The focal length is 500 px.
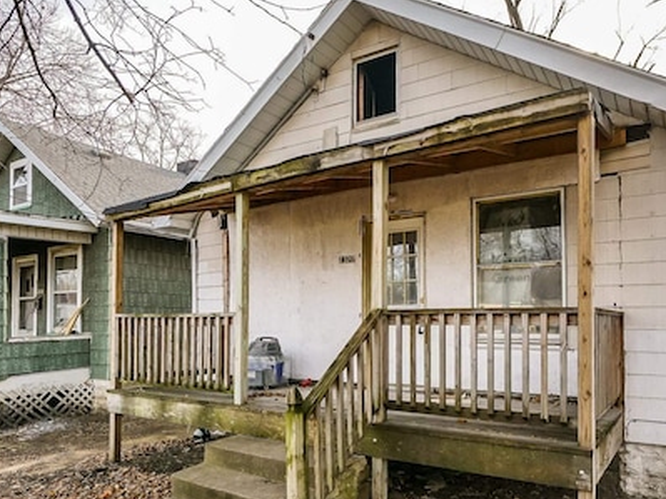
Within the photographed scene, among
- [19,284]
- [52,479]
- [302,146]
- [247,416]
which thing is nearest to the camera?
[247,416]

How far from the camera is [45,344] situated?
10472 millimetres

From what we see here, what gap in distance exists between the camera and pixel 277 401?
563 centimetres

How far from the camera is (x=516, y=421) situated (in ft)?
12.5

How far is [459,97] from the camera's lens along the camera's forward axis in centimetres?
599

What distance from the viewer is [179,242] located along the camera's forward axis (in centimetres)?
1199

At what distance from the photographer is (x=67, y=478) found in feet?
20.8

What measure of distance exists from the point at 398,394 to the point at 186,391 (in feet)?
10.2

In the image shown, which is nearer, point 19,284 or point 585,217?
point 585,217

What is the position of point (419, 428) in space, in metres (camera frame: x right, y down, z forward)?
(0.76, 1.54, 4.17)

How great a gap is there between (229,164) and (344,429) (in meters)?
5.16

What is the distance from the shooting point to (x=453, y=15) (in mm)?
5590

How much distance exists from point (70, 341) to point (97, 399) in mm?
1306

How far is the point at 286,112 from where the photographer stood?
7.75 m

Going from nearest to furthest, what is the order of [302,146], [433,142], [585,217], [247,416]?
[585,217] < [433,142] < [247,416] < [302,146]

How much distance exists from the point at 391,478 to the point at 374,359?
6.47 feet

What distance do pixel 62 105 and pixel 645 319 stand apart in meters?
5.55

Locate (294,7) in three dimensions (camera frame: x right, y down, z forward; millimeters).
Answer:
(-223, -1554, 3358)

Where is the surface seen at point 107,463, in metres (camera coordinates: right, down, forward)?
(-2.88, 2.79, 6.84)

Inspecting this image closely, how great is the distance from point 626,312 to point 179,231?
283 inches

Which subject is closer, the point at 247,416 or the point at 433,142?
the point at 433,142

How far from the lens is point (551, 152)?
5.15 m

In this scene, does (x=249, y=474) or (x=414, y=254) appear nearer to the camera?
(x=249, y=474)
